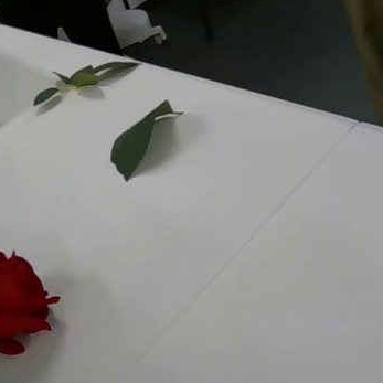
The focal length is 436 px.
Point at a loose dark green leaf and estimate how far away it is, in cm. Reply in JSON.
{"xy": [135, 140], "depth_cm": 46.9}
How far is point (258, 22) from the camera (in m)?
2.196
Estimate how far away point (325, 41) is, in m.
1.911
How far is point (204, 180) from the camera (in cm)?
42.1
